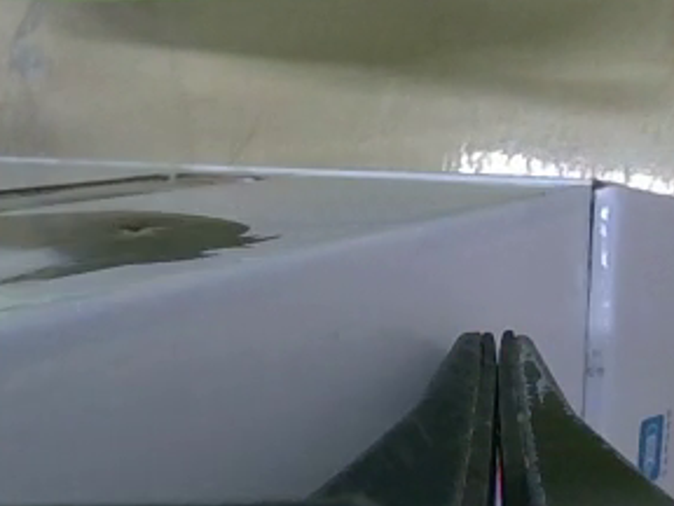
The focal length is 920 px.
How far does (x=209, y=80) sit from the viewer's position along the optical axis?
35.9 centimetres

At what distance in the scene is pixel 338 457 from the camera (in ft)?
0.401

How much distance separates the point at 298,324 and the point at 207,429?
0.058 ft

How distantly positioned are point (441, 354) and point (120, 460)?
0.059 m

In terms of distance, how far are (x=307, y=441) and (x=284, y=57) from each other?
236 mm

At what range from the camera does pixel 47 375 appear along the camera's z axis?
8.9cm

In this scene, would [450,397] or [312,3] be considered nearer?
[450,397]

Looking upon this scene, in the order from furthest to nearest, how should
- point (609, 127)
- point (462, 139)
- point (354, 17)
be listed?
point (354, 17) → point (462, 139) → point (609, 127)

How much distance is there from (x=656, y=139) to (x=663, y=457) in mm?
85

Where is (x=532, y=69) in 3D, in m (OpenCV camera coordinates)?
(0.058, -0.054, 0.266)

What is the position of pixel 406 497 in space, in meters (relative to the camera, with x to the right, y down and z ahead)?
(0.006, 0.021, 0.081)

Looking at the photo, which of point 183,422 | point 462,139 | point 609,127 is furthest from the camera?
point 462,139

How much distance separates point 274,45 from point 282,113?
0.083ft

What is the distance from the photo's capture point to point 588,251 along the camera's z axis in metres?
0.184

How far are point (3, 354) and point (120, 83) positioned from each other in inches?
12.76

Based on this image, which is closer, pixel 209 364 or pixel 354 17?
pixel 209 364

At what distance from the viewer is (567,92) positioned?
0.847ft

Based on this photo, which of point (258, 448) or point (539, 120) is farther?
point (539, 120)

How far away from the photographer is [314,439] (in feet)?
0.389

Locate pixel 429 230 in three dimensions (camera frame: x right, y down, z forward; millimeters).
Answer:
(14, -3, 137)

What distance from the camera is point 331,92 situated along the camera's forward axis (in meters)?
0.318

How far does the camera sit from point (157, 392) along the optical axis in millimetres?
99

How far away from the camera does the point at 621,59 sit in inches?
9.74
